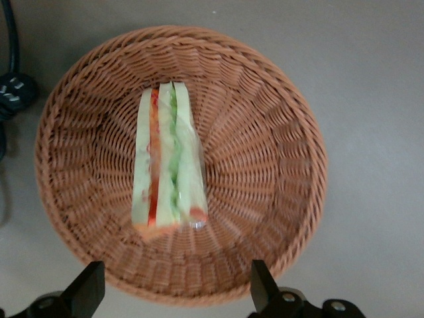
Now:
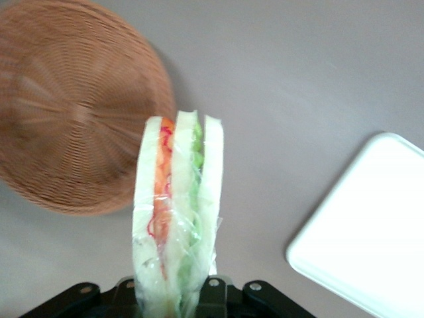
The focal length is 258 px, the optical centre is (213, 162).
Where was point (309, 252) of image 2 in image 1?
out of view
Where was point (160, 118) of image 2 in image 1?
moved
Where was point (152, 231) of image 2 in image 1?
moved
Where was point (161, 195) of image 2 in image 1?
moved
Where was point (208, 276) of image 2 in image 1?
on the gripper
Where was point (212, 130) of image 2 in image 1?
moved
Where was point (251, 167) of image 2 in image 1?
[383, 266]
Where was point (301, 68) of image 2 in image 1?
out of view
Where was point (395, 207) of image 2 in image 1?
out of view
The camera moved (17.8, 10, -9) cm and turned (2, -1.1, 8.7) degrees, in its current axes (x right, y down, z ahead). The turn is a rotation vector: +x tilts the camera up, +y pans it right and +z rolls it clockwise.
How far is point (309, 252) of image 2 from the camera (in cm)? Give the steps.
Same point in image 1: out of view, so can't triangulate
Depth by eye ≈ 42.5 cm
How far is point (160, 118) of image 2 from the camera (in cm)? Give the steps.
Same point in image 1: it moved, so can't triangulate
Depth by eye ≈ 13.8 cm
